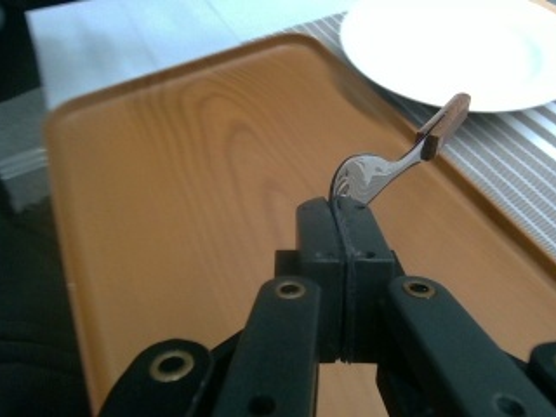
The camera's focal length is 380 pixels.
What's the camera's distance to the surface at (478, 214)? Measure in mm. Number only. 251
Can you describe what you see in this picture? A black gripper holds a small metal utensil with a brown handle above a wood-grain tray, with a white plate on a striped mat at the upper right.
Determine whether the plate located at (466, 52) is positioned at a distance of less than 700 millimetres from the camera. Yes
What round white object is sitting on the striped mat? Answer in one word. Plate
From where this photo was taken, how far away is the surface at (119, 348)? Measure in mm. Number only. 217
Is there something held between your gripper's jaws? Yes, a small metal utensil with a brown handle is held in the jaws.
